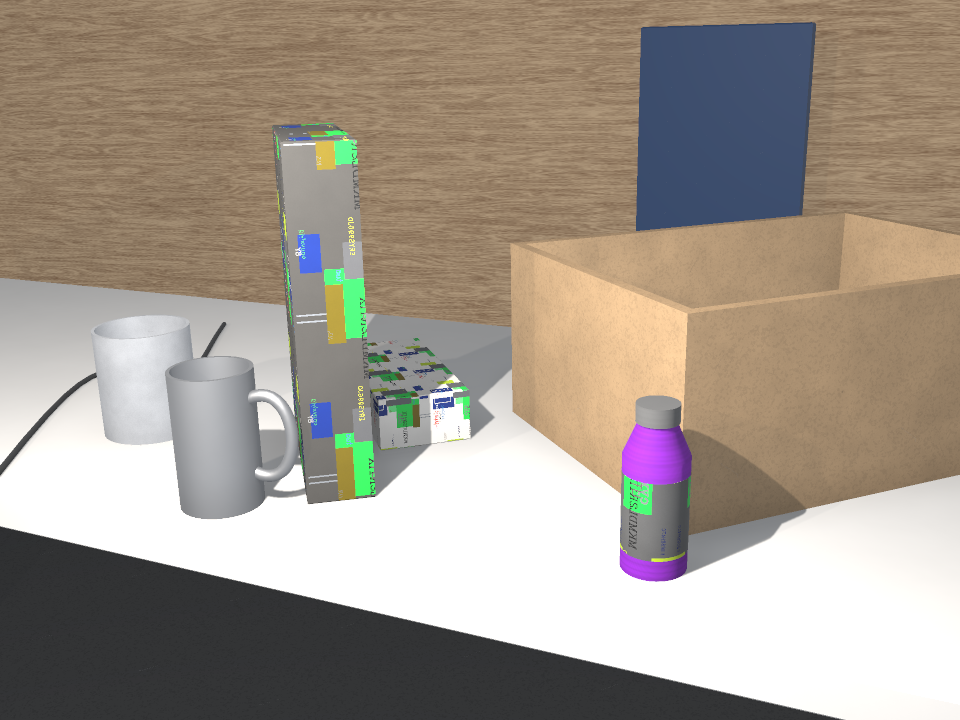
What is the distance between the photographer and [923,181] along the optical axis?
347.6cm

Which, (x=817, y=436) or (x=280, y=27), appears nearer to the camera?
(x=817, y=436)

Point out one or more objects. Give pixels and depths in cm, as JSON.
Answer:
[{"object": "mug", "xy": [222, 436], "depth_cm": 77.5}]

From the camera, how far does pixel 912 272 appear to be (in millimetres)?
1017

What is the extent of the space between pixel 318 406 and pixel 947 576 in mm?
468

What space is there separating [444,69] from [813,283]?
9.465ft

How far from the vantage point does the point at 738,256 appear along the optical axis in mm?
1056

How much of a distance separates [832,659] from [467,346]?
27.83 inches

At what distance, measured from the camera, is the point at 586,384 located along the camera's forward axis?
855 millimetres

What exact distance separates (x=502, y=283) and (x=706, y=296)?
291.0 centimetres

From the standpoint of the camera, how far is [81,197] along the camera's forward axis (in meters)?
4.297

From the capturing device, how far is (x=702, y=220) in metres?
3.044

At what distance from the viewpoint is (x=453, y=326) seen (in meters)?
1.330

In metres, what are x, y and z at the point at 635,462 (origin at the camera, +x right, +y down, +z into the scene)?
(0.102, 0.068, 0.670)

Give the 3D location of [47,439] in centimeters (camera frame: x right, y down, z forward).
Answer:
(-41.1, 7.6, 96.6)

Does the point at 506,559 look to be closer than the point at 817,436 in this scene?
Yes

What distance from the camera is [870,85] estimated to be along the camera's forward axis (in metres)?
3.430

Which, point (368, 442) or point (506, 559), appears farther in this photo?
point (368, 442)
